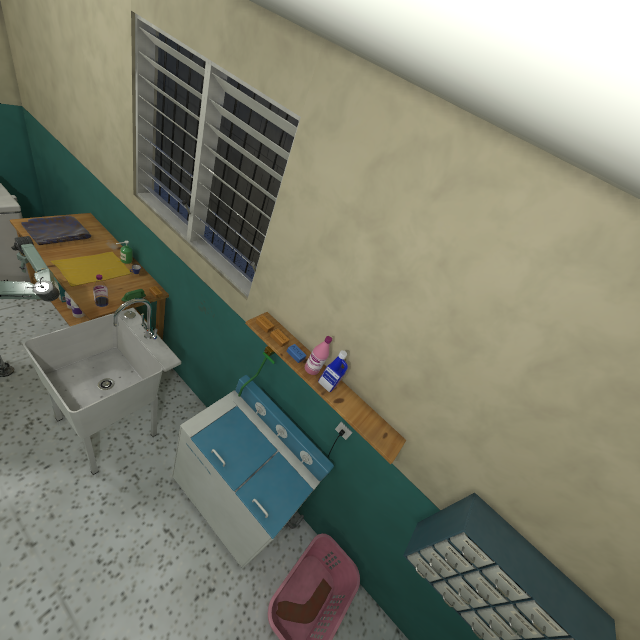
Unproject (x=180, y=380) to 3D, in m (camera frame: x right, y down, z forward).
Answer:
(-1.263, 0.548, 2.816)

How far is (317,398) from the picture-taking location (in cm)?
178.5

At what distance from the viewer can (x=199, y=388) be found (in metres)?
2.680

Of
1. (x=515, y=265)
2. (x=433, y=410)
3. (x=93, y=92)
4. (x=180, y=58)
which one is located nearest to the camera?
(x=515, y=265)

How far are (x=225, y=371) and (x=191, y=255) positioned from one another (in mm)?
861

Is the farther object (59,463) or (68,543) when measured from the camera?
(59,463)

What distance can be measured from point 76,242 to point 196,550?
7.942 ft

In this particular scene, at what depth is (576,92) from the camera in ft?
0.264

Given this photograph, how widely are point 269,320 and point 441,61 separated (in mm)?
1631

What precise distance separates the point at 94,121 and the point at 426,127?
240.0cm

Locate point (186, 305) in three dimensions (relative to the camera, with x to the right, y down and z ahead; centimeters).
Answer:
(-99.3, -10.8, 231.3)

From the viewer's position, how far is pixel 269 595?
199.4 cm

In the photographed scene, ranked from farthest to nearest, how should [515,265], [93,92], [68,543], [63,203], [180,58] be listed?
[63,203] → [93,92] → [68,543] → [180,58] → [515,265]

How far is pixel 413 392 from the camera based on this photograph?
4.532 ft

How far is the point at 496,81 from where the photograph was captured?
5.00 inches

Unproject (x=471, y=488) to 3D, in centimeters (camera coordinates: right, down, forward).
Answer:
(67.0, 74.5, 137.5)

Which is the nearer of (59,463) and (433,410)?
(433,410)

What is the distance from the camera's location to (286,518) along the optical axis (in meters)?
1.622

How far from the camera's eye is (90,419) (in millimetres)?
1685

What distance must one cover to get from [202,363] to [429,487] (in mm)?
1824

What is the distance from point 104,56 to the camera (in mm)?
1865

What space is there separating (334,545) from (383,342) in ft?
5.245

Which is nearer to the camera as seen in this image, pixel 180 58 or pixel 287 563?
pixel 180 58
